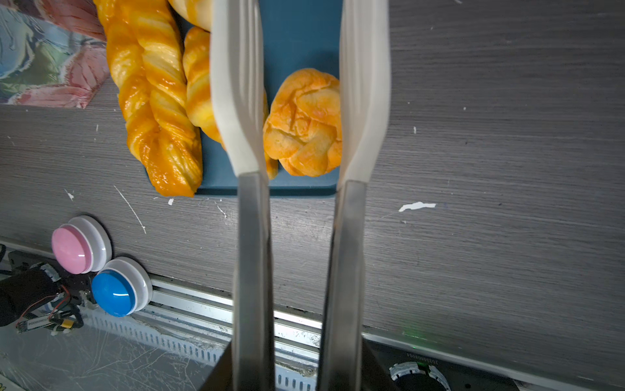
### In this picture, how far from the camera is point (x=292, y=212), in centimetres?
It's 26.1 centimetres away.

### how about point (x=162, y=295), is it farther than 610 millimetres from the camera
no

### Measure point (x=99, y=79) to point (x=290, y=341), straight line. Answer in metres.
It's about 0.402 metres.

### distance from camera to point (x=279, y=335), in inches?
Roughly 12.1 inches.

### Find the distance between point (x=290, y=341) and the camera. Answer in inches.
It's roughly 12.1 inches from the lens.

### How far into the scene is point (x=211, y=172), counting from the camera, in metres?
0.268 metres or so.

